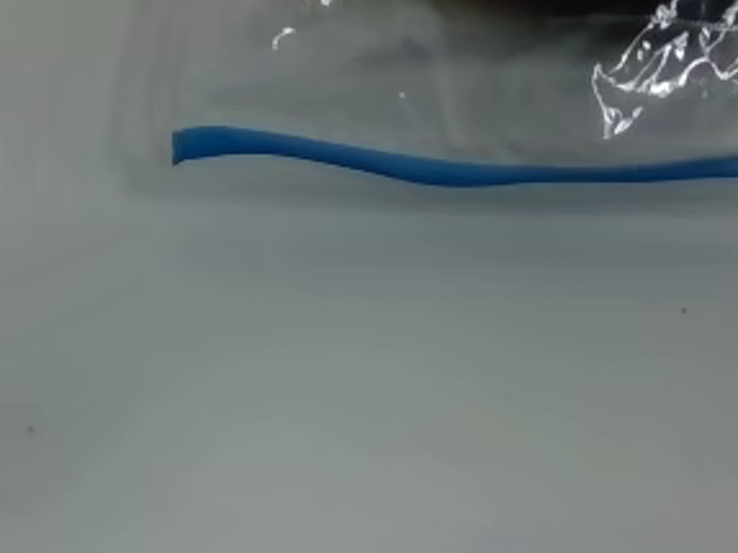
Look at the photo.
what is distance of the spot at pixel (358, 402) to the camera
Options: 18.2 inches | 8.6 inches
18.2 inches
What's the z-distance of the spot at pixel (518, 333) from the camera?
Options: 5.3 inches | 10.0 inches | 18.9 inches | 35.8 inches
18.9 inches
What's the depth to the spot at pixel (623, 173)?
Options: 20.6 inches | 75.7 inches | 145.3 inches | 39.5 inches
20.6 inches
Roughly how far is the spot at pixel (199, 343) from the spot at pixel (518, 333) in the actual scene?
Options: 6.2 inches | 3.8 inches
3.8 inches
